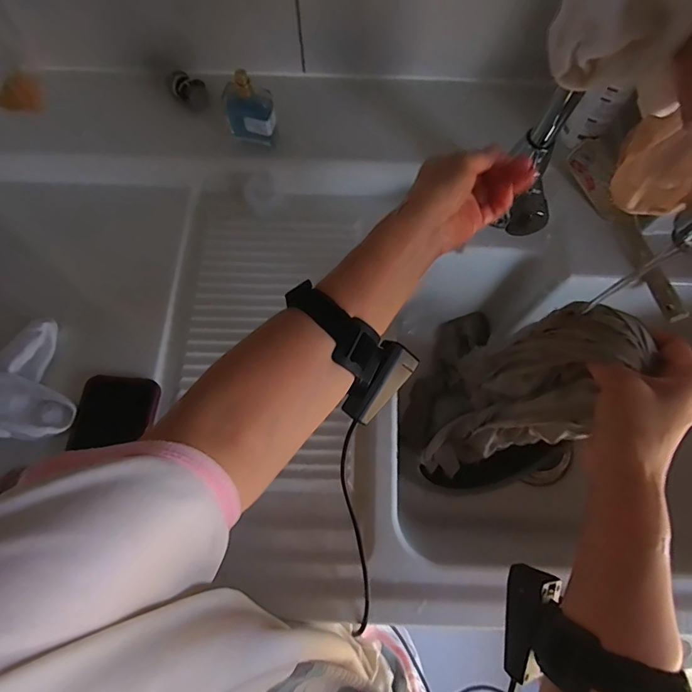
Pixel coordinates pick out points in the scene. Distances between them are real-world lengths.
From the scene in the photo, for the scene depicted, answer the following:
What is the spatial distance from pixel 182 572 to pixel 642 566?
0.844 ft

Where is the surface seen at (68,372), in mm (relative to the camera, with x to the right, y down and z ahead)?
(-312, 30, 481)

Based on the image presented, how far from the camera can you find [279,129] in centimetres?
52.0

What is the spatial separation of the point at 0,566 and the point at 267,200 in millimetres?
464

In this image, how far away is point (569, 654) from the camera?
0.253 meters

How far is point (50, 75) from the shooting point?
0.543 meters

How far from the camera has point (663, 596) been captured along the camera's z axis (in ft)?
0.794

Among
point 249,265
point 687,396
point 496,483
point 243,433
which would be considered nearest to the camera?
point 243,433

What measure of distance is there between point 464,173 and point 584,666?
32.7 centimetres

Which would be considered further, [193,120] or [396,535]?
[193,120]

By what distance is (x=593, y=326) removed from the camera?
322 millimetres

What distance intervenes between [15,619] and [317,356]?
187 millimetres

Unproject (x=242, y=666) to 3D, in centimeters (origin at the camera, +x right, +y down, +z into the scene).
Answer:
(-5.4, 16.5, 22.0)

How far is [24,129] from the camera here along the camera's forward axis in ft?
1.831

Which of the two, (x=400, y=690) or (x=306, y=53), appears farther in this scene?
(x=306, y=53)

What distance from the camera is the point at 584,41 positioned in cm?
19.8

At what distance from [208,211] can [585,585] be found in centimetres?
52.7

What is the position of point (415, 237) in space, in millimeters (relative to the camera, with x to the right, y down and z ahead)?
(51, -80, 314)

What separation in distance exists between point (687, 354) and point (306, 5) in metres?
0.523

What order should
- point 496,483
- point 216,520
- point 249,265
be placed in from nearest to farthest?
point 216,520
point 249,265
point 496,483

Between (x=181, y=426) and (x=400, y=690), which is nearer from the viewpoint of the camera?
(x=181, y=426)

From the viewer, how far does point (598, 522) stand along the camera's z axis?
0.274m

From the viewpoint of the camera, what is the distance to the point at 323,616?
379 mm
